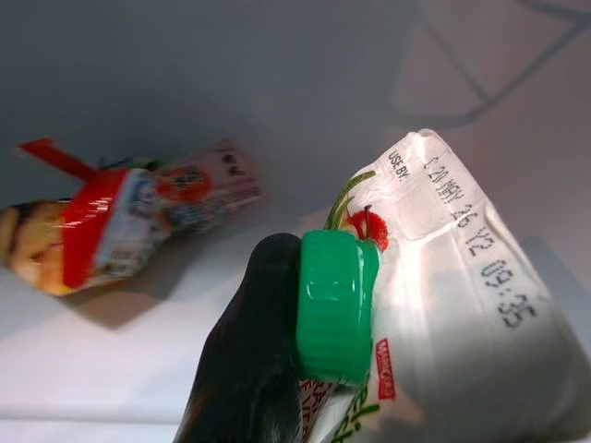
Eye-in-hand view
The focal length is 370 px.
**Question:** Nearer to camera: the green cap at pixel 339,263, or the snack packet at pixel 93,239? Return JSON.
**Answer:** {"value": "green cap"}

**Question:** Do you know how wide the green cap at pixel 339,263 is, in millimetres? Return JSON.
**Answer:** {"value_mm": 13}

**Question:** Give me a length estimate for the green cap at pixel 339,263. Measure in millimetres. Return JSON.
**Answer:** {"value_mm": 28}

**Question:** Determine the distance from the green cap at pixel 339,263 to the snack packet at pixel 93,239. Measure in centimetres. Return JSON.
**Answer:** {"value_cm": 12.2}

